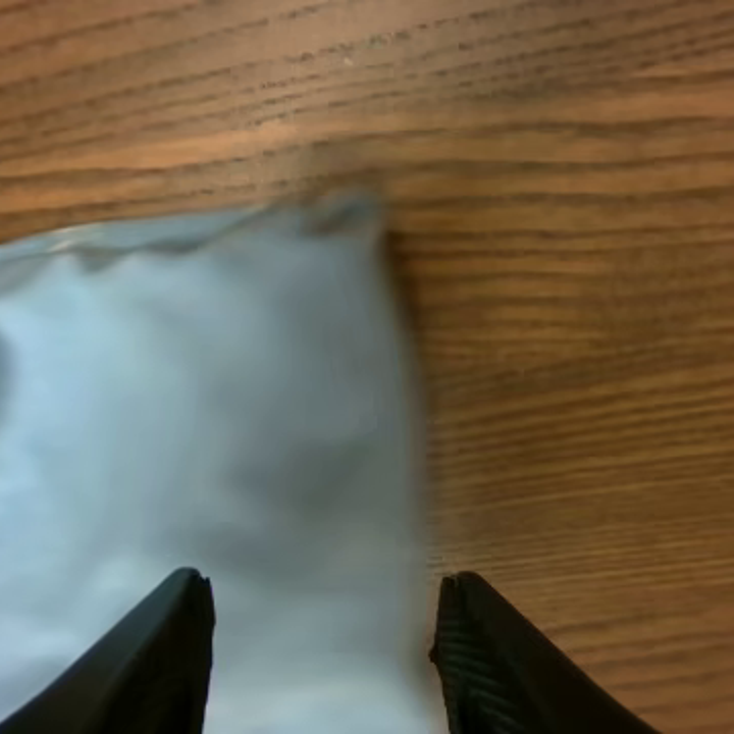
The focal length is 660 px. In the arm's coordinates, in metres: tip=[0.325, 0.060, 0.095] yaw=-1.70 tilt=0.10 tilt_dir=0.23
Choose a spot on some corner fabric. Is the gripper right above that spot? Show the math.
Corner fabric: pixel (58, 414)
Where the gripper would land: (337, 370)
Error right in the picture ≈ -0.085 m
Error up in the picture ≈ -0.017 m
Picture right, in the arm's axes = (cos(yaw), sin(yaw)) = (cos(-1.70), sin(-1.70)) = (-0.129, -0.992)
Picture up, in the arm's axes = (-sin(yaw), cos(yaw)) = (0.992, -0.129)
Move = error right · picture right + error up · picture up = -0.085 · (-0.129, -0.992) + (-0.017) · (0.992, -0.129) = (-0.006, 0.087) m
New position = tip + move = (0.325, 0.060) + (-0.006, 0.087) = (0.319, 0.147) m
Length of the move = √((-0.006)² + 0.087²) = 0.087 m
Lined up (within 0.02 m)? 0.087 ≥ 0.02, so no
